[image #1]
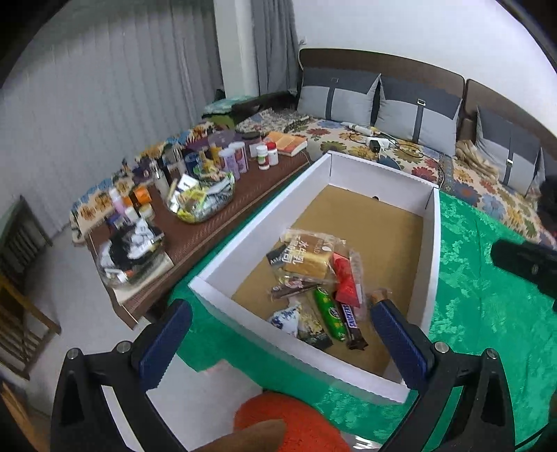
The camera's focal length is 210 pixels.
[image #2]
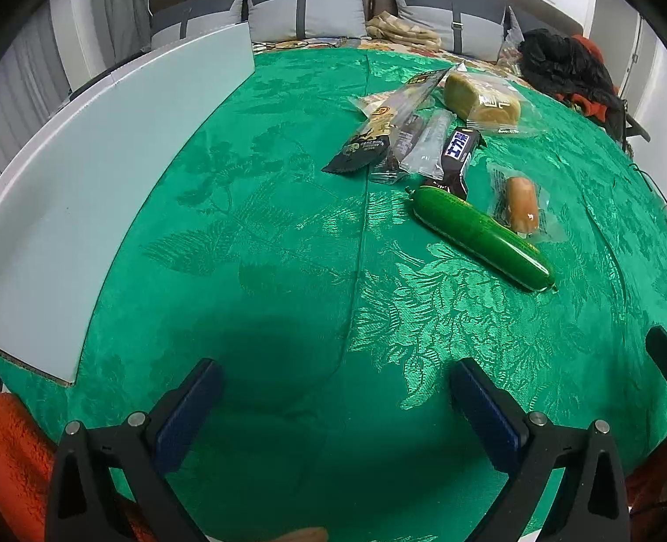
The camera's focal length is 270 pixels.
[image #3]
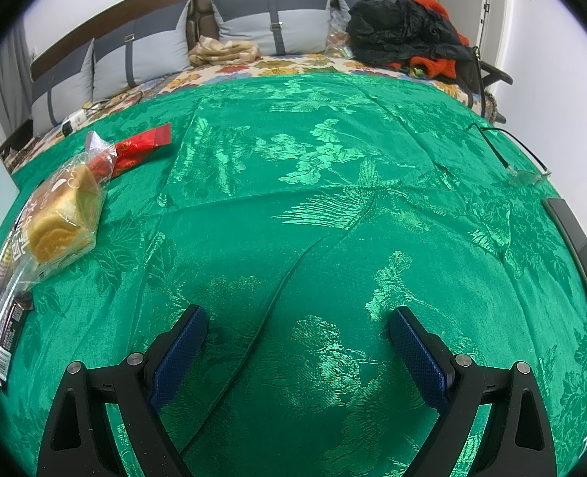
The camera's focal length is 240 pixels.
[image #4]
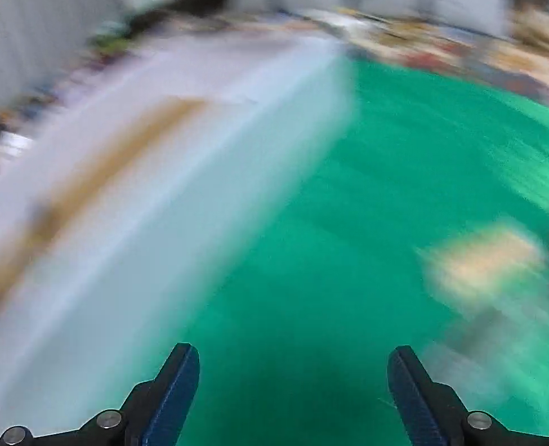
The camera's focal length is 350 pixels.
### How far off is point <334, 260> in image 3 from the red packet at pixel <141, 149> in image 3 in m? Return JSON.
{"estimate_m": 0.203}

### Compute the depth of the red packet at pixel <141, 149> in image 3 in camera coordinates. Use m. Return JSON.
{"estimate_m": 0.189}

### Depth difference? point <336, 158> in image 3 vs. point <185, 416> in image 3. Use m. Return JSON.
{"estimate_m": 0.110}

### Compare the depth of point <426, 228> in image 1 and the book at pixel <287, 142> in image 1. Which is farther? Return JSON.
{"estimate": "book at pixel <287, 142> in image 1"}

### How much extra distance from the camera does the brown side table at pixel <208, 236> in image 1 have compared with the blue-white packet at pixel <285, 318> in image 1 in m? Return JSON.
{"estimate_m": 0.315}

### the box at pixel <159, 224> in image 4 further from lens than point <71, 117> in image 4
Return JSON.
{"estimate": false}

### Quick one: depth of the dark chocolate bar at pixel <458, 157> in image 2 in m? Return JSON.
{"estimate_m": 0.166}

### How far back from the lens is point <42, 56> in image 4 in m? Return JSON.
{"estimate_m": 1.795}

